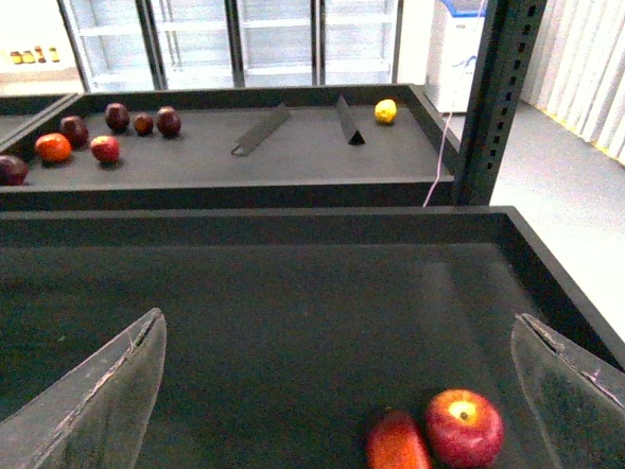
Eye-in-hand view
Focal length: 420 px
Looking through the camera, pixel x=310, y=295 is about 0.686 m away.
Pixel x=221, y=392 has a depth from the camera of 0.536 m.
Depth-wise, of pixel x=587, y=459 and pixel x=448, y=327, the nearer is pixel x=587, y=459.
The distance separating pixel x=437, y=445 and pixel x=448, y=327 is roughly 0.217 m.
From pixel x=422, y=185 to pixel x=587, y=459 it is 0.811 m.
The camera is separated from pixel x=538, y=27 by 0.617 m.
